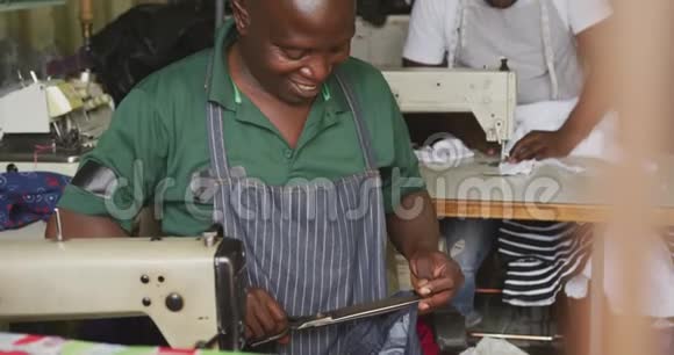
- Depth-wise, the green polo shirt or the metal rod at pixel (x=517, y=337): which comes first?
- the green polo shirt
- Identify the one closer to the camera: the striped cloth at pixel (x=540, y=259) or the spot at pixel (x=391, y=187).
- the spot at pixel (x=391, y=187)
- Tell me: the spot at pixel (x=508, y=234) or the spot at pixel (x=293, y=87), which is nearer the camera?
- the spot at pixel (x=293, y=87)
